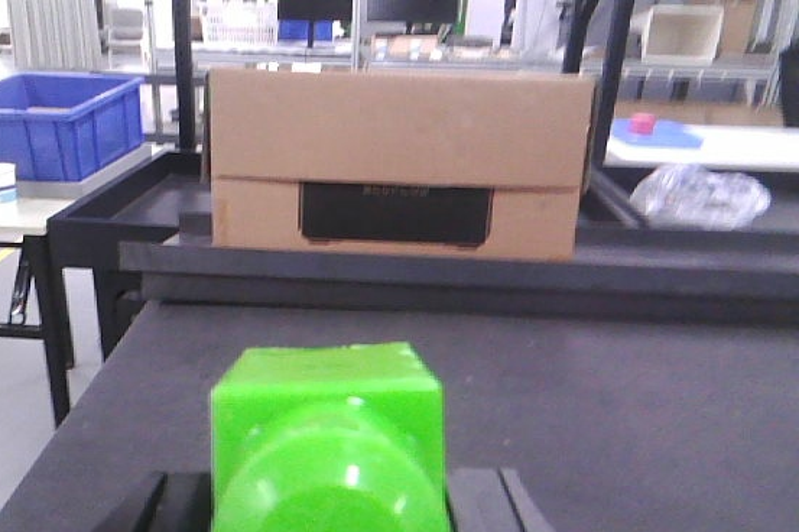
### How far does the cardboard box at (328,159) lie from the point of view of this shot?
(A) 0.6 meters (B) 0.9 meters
B

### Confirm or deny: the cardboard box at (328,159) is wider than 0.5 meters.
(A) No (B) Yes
A

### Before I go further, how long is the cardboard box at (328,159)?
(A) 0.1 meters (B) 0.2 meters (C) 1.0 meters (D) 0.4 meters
D

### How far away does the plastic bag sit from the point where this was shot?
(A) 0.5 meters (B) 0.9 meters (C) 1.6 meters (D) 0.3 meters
C

